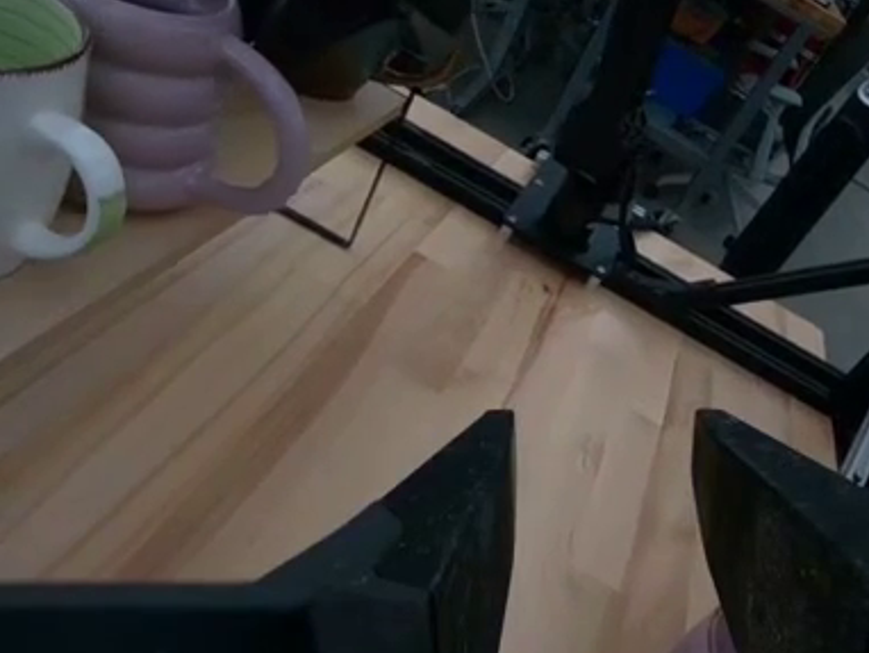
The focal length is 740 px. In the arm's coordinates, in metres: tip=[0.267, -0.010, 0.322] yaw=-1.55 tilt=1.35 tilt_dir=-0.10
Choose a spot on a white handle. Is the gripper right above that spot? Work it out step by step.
White handle: pixel (64, 133)
Spot straight below the gripper: below the picture
Offset right in the picture ≈ -0.151 m
Offset up in the picture ≈ 0.163 m
Picture right, in the arm's axes = (cos(yaw), sin(yaw)) = (cos(-1.55), sin(-1.55)) = (0.021, -1.000)
Picture up, in the arm's axes = (-sin(yaw), cos(yaw)) = (1.000, 0.021)
Move = offset right × picture right + offset up × picture up = -0.151 × (0.021, -1.000) + 0.163 × (1.000, 0.021) = (0.160, 0.154) m
New position = tip + move = (0.267, -0.010) + (0.160, 0.154) = (0.427, 0.144) m
Length of the move = √(0.160² + 0.154²) = 0.222 m
Lined up (within 0.02 m)? 0.222 ≥ 0.02, so no
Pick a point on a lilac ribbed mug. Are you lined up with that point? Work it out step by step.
Lilac ribbed mug: pixel (144, 112)
Spot straight below the gripper: below the picture
Offset right in the picture ≈ -0.154 m
Offset up in the picture ≈ 0.241 m
Picture right, in the arm's axes = (cos(yaw), sin(yaw)) = (cos(-1.55), sin(-1.55)) = (0.021, -1.000)
Picture up, in the arm's axes = (-sin(yaw), cos(yaw)) = (1.000, 0.021)
Move = offset right × picture right + offset up × picture up = -0.154 × (0.021, -1.000) + 0.241 × (1.000, 0.021) = (0.238, 0.159) m
New position = tip + move = (0.267, -0.010) + (0.238, 0.159) = (0.505, 0.149) m
Length of the move = √(0.238² + 0.159²) = 0.286 m
Lined up (within 0.02 m)? 0.286 ≥ 0.02, so no
